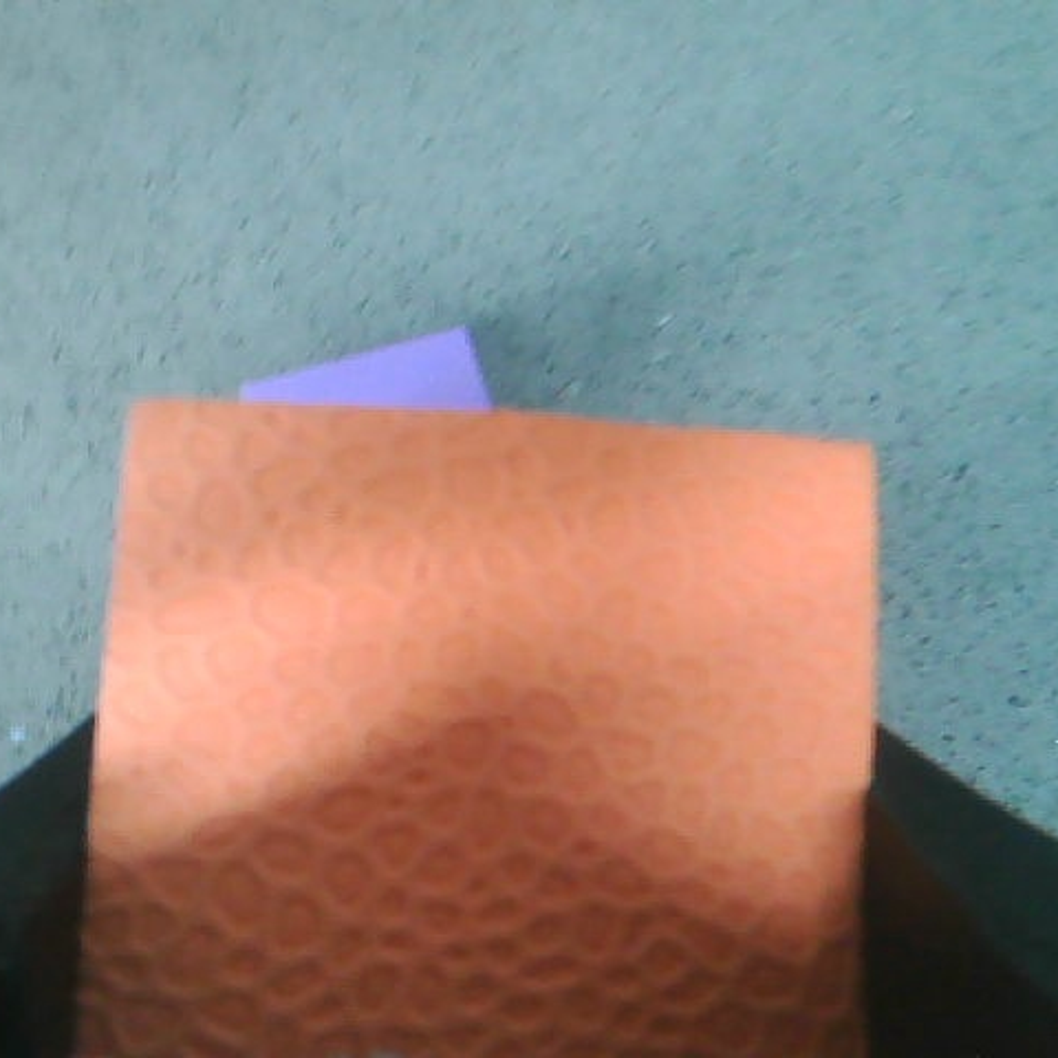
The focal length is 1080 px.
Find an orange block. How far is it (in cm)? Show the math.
Location: (488, 726)
Opposite edges: (98, 727), (869, 754)
Apparent size = √((869 − 98)² + (754 − 727)²) = 771 px
Actual size ≈ 6.1 cm
Distance from the camera = focal length × actual size / apparent size = 1080 × 6.1 / 771 = 8.5 cm
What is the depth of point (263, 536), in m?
0.085
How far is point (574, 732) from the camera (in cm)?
8.5
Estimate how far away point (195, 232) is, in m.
0.350
